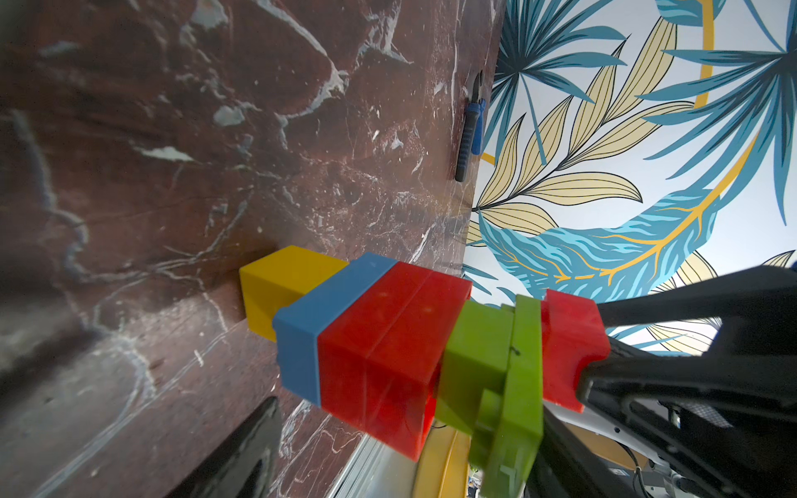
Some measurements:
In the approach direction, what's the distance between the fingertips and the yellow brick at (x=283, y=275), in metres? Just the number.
0.04

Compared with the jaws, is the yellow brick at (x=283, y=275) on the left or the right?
left

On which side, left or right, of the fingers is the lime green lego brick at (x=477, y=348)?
right

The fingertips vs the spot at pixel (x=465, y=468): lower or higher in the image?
higher

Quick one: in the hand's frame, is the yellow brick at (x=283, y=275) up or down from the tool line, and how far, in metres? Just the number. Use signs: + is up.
0.02

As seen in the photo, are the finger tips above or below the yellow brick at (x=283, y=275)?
below

